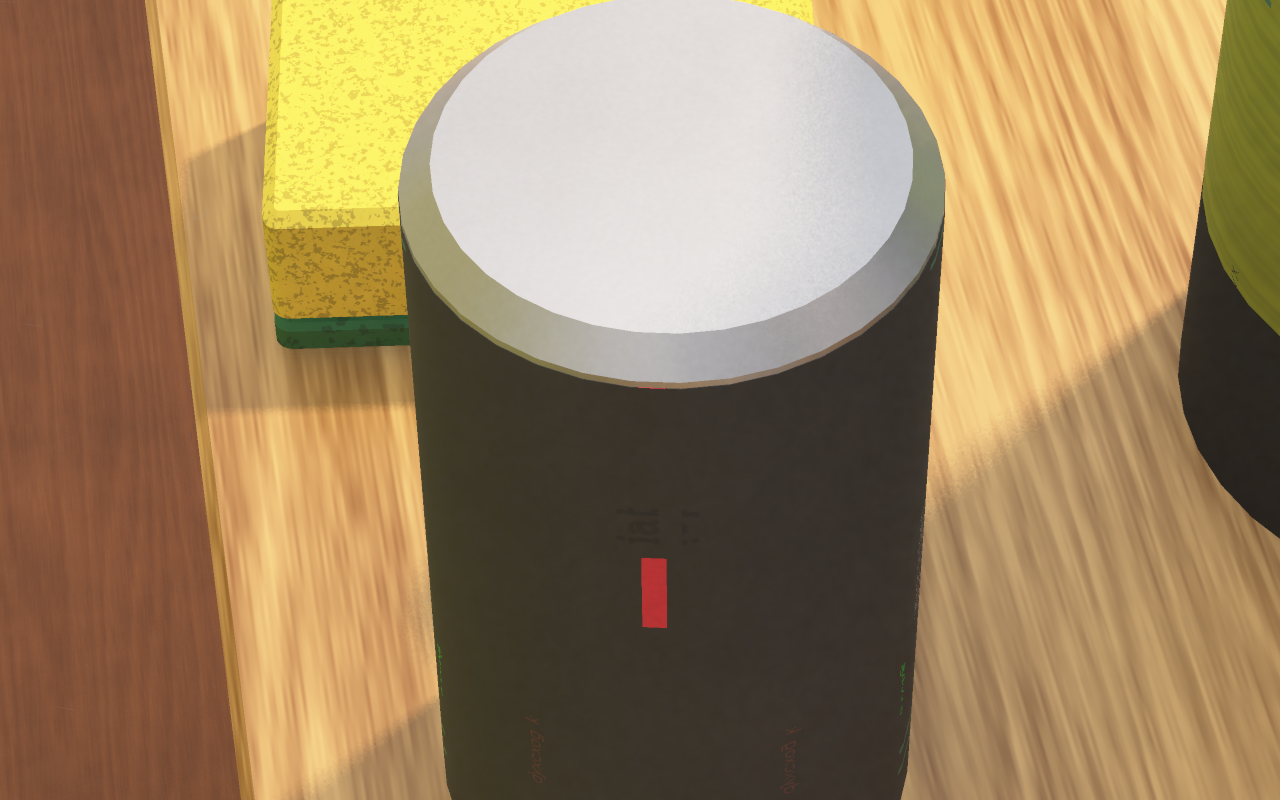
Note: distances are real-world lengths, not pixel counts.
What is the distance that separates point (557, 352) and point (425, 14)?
0.597 ft

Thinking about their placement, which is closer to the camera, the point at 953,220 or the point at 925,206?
the point at 925,206

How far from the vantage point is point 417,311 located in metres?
0.461

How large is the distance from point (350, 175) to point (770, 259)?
155 millimetres

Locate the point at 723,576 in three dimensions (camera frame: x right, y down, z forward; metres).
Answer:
(0.010, 0.022, 0.466)

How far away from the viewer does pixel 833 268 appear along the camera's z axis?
44.6cm

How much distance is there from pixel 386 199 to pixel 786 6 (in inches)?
2.98

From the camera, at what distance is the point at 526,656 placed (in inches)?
19.16

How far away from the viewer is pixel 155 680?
1538 millimetres

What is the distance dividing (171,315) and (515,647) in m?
1.204

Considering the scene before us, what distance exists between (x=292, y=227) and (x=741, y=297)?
15.6cm

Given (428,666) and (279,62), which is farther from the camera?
(279,62)

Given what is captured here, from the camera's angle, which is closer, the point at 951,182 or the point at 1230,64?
the point at 1230,64

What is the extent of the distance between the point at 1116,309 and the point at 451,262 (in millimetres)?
187

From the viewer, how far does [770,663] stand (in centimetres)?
48.2

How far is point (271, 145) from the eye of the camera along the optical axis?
594 millimetres

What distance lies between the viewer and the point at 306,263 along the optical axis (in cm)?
58.9

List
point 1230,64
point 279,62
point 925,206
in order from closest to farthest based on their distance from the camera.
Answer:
point 925,206
point 1230,64
point 279,62

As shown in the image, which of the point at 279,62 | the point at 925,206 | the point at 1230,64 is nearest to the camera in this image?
the point at 925,206

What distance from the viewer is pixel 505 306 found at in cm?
44.4

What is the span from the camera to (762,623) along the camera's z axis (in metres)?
0.475

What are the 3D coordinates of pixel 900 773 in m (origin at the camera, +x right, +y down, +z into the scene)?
(0.036, 0.052, 0.532)

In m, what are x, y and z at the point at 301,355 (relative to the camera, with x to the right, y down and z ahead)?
(-0.053, -0.007, 0.604)
